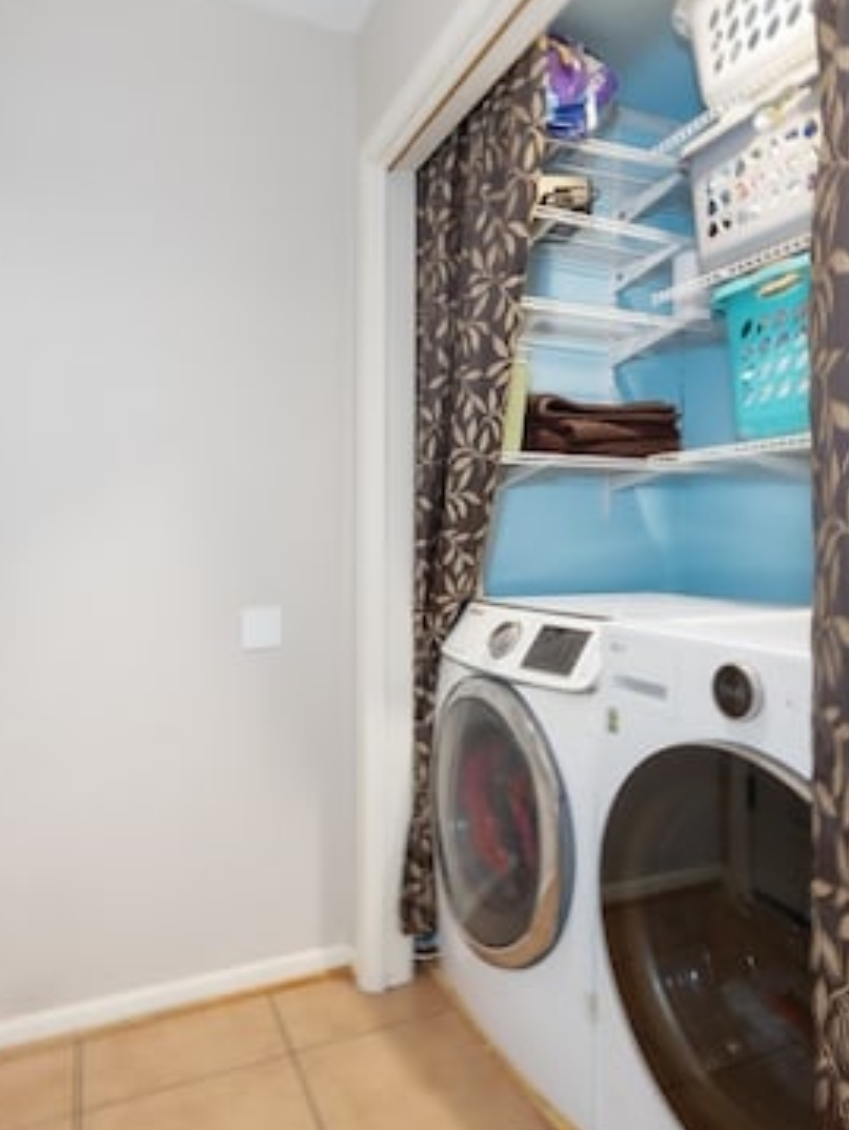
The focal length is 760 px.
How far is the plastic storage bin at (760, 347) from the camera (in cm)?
151.7
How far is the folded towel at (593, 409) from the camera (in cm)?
191.6
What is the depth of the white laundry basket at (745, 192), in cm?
146.1
